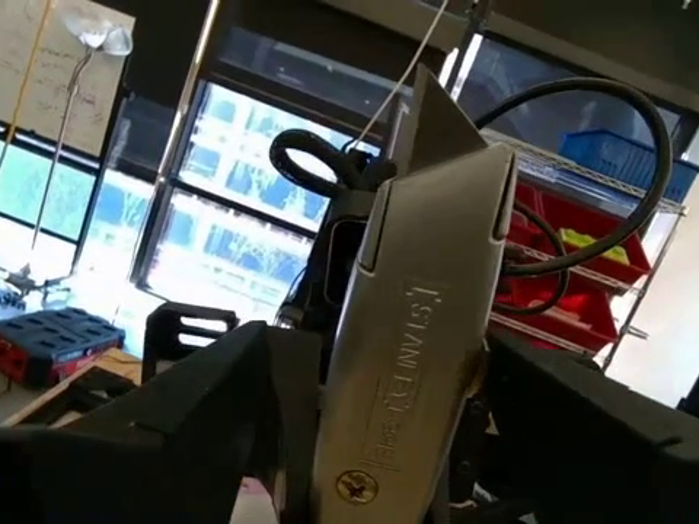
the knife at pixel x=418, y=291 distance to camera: 10 cm.
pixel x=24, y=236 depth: 278 cm.
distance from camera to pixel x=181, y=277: 281 cm.
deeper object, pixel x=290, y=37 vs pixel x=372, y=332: Pixel x=290, y=37.
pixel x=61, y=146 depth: 261 cm.
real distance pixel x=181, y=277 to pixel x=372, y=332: 289 cm.
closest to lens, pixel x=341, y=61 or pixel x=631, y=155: Pixel x=631, y=155.
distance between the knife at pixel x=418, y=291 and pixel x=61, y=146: 308 cm.
